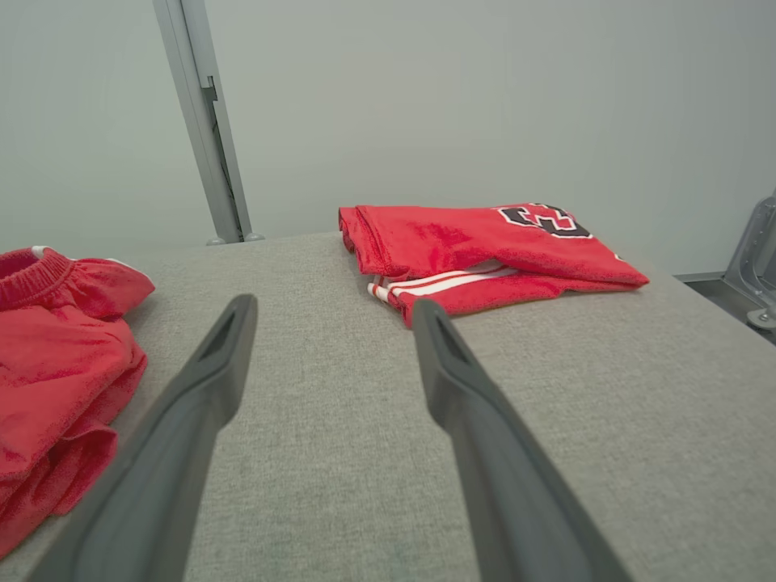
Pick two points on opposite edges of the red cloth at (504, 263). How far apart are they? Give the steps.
Physical size ≈ 20.4 cm
Edges: (359, 266), (624, 262)
Size in pixels = √((624 − 359)² + (266 − 262)²) = 265 px
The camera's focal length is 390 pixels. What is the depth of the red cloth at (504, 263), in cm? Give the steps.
Distance from the camera = focal length × physical size ÷ size in pixels = 390 × 20.4 ÷ 265 = 30.0 cm
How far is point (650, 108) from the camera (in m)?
0.623
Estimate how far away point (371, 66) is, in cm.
57.6
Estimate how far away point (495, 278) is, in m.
0.286
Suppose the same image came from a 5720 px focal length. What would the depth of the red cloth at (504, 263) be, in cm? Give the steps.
Distance from the camera = focal length × physical size ÷ size in pixels = 5720 × 20.4 ÷ 265 = 440.3 cm
